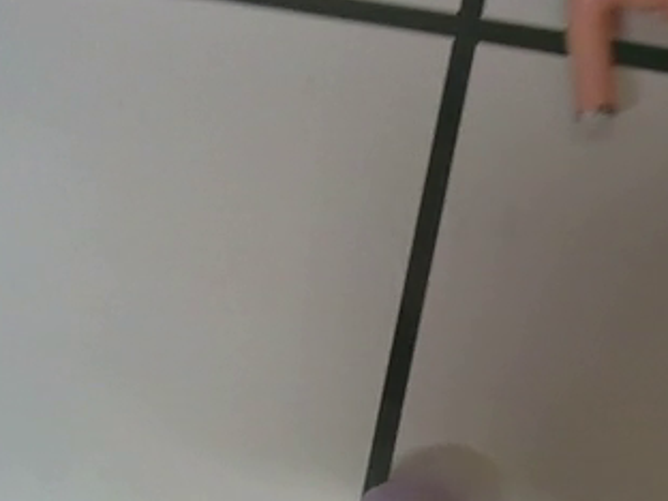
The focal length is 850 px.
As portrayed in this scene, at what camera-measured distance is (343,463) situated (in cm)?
14.0

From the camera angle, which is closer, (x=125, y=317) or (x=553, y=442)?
(x=553, y=442)

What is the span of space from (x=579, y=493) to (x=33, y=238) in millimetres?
104

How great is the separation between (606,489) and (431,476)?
2.8cm

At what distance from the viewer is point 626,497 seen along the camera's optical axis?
126mm

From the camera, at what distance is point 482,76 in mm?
135

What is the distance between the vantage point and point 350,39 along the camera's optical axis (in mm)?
142

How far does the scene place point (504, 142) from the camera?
0.134 m

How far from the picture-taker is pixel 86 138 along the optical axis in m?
0.156

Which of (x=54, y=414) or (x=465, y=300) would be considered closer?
(x=465, y=300)

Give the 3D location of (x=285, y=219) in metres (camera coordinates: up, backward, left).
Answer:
(0.005, -0.144, 0.008)

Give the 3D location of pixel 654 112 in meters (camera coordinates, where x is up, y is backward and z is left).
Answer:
(0.021, -0.127, -0.049)

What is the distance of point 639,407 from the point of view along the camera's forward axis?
126 millimetres

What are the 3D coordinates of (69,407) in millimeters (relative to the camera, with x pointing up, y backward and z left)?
(-28, -155, 46)

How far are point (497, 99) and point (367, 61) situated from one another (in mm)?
22

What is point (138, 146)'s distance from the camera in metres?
0.153

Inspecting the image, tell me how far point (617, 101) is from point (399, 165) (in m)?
0.036

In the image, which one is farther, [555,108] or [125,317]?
[125,317]

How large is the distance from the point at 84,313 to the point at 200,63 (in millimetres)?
48

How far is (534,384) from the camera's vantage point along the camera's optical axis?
13.1cm

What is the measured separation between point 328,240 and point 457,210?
0.022 metres
